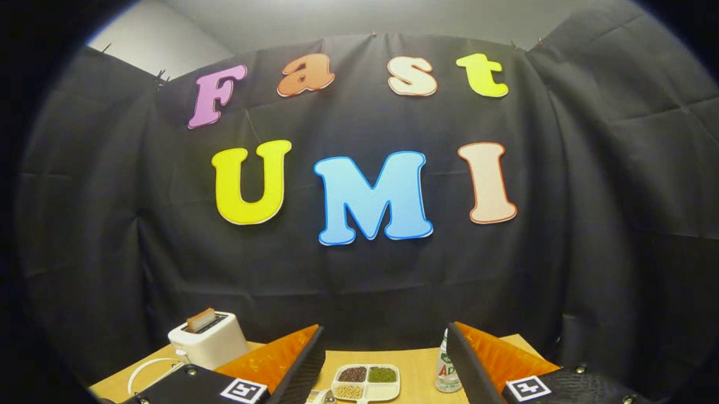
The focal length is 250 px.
is point (550,121) more distant from the lens than the white divided dish at (366,384)
Answer yes or no. -> yes
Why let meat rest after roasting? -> Resting lets the juices settle back through the meat, so less runs out when it's cut.
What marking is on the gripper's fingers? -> Each finger has a black and white square marker, like a simple printed code.
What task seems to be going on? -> It looks like a gripper is about to handle food or kitchen items on a table, though the exact task isn't clear.
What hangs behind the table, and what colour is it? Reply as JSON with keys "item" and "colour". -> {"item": "curtain", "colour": "black"}
